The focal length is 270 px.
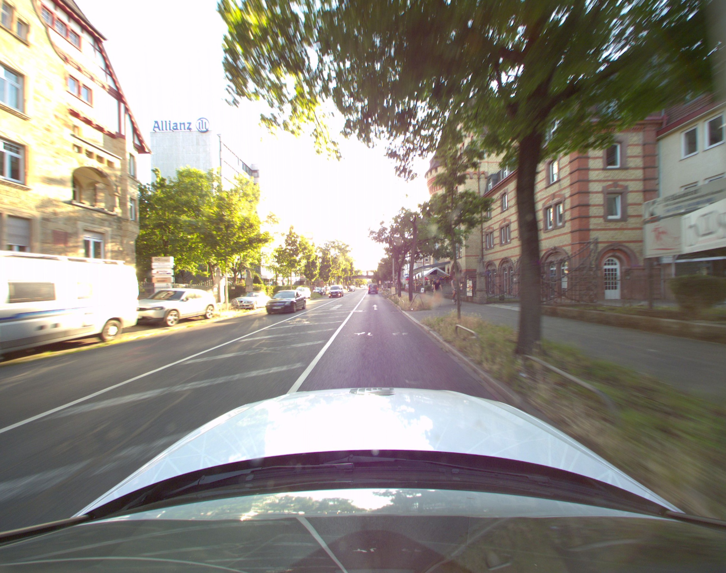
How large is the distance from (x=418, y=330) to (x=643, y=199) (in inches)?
716

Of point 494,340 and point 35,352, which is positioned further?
point 494,340

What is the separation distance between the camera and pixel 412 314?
14.3m

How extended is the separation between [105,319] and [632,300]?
25.6 metres

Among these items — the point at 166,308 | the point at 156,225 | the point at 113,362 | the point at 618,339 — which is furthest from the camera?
the point at 156,225

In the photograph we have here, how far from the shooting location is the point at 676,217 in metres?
7.39

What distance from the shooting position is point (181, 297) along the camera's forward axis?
12397 millimetres

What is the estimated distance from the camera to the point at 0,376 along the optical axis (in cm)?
332

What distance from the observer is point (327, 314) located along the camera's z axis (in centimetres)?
1489

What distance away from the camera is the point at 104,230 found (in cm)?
1744

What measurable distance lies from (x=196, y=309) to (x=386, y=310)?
10.4 m

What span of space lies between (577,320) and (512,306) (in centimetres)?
597

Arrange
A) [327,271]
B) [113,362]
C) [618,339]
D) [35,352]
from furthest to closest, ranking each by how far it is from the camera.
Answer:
[327,271]
[618,339]
[113,362]
[35,352]

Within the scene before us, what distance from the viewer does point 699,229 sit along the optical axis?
256 inches

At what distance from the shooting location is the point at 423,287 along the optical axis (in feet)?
122

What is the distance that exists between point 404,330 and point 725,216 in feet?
25.4

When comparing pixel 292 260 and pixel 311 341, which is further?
pixel 292 260

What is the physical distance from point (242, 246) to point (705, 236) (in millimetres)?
18849

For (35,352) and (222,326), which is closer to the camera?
(35,352)

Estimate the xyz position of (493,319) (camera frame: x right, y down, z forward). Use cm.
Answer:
(468, 128, 1017)

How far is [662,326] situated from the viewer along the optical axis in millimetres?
6427

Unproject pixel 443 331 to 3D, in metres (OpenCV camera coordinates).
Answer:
(2.17, 1.33, 7.78)

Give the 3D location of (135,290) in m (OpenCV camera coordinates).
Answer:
(-8.18, 0.19, 9.56)
